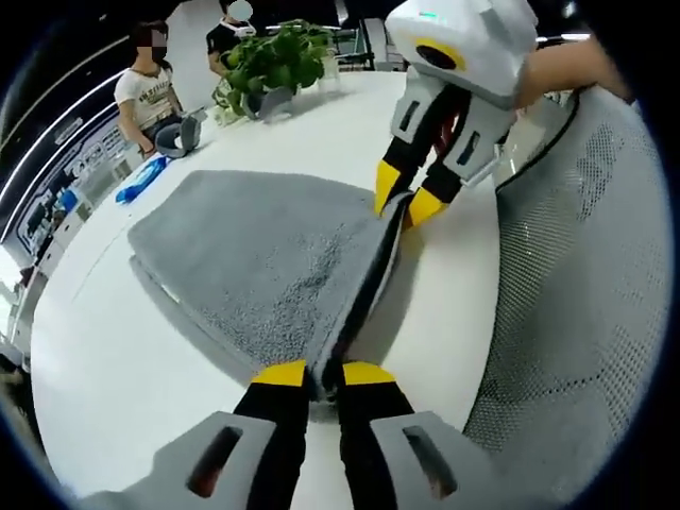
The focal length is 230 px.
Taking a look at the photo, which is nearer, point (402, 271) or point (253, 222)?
point (402, 271)

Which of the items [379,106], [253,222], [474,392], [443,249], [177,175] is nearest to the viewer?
[474,392]

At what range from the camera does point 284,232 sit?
19.3cm

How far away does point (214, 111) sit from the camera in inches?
21.14

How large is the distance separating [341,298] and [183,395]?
0.464 ft

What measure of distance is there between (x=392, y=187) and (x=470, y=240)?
8.4 centimetres

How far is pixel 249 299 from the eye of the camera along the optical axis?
0.511 feet

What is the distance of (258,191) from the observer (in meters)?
0.241

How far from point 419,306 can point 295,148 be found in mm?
305

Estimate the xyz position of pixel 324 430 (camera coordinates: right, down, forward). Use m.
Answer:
(-0.004, 0.098, 0.101)

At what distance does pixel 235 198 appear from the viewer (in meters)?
0.243

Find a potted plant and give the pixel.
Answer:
(271, 65)

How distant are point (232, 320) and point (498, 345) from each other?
0.187 meters

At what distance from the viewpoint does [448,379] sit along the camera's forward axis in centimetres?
10.9

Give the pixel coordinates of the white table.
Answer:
[106,351]

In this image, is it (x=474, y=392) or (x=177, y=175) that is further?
(x=177, y=175)

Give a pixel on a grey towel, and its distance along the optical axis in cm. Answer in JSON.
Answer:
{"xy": [266, 255], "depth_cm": 18.0}

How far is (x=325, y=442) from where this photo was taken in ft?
0.316

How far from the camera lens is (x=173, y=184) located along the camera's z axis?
0.360 metres

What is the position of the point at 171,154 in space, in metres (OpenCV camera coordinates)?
(-0.465, -0.303, 0.479)
